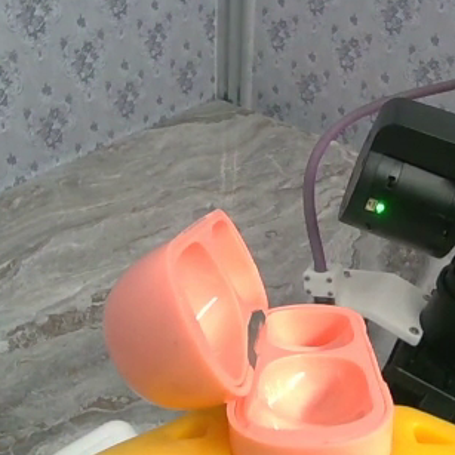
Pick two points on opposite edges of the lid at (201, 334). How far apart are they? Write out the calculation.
Real size ≈ 1.9 cm
Edges: (148, 255), (235, 384)
Size in the image = √((235 - 148)² + (384 - 255)²) = 156 px
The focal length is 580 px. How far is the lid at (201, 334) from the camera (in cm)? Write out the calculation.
Distance = focal length × real size / size in the image = 580 × 1.9 / 156 = 7.1 cm
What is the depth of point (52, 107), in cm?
66.5
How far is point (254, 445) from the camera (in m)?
0.067
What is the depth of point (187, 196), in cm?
64.2
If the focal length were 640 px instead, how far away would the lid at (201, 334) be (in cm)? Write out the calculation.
Distance = focal length × real size / size in the image = 640 × 1.9 / 156 = 7.8 cm
